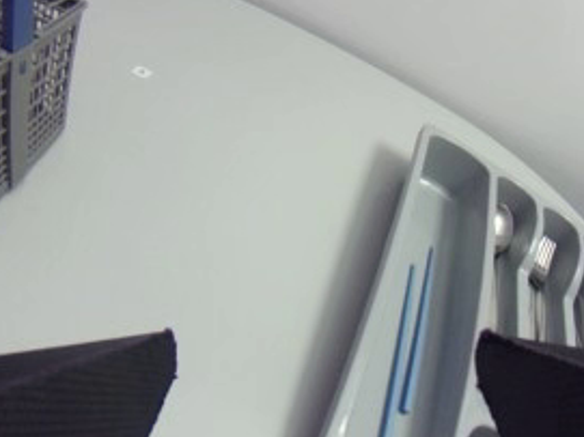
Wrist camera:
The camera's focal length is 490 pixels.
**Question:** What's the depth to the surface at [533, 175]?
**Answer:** 65.1 cm

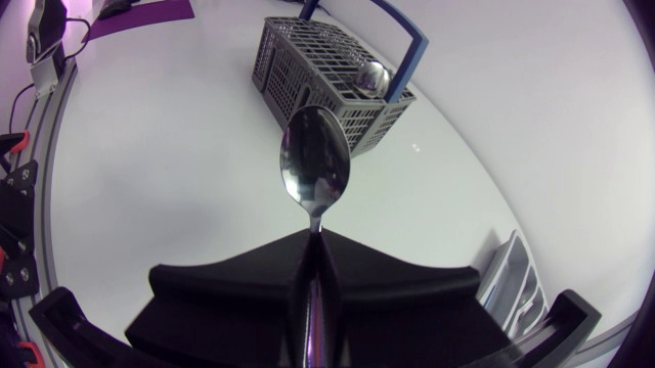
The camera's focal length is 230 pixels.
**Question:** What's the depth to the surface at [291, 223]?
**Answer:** 25.8 cm

